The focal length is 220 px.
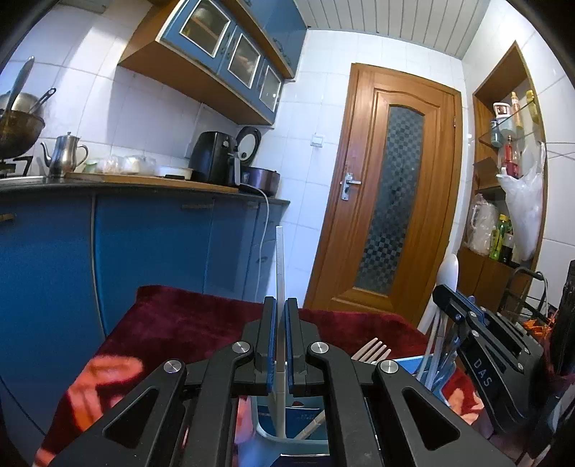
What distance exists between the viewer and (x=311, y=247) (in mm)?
1510

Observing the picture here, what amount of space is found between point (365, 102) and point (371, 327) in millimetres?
1453

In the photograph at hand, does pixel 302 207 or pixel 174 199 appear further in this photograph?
pixel 302 207

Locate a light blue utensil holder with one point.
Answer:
(268,437)

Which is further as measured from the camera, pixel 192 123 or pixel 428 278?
pixel 428 278

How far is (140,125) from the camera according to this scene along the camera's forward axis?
31.75 inches

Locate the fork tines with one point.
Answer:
(372,350)

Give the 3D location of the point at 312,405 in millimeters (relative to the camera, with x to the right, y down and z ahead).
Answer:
(25, 135, 150)

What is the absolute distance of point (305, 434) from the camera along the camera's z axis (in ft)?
0.416

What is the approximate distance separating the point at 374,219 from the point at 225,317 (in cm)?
122.5

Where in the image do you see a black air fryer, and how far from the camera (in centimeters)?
(212, 158), 99.3 centimeters

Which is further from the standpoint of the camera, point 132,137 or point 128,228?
point 132,137

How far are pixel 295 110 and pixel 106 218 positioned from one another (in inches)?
57.45

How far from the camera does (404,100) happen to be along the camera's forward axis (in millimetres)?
1118

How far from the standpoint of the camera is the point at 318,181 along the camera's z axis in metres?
1.433

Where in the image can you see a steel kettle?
(65, 155)

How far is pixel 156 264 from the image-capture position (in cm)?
58.6

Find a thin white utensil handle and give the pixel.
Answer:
(279, 259)

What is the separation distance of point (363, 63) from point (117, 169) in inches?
67.40

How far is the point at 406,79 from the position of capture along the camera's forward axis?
1073 millimetres

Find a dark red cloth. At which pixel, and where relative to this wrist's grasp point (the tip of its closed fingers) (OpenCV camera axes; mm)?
[187, 323], offset (-150, 89, 179)

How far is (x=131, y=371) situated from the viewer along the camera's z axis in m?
0.180

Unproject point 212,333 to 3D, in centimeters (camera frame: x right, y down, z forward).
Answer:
(-10.7, 13.3, 30.4)
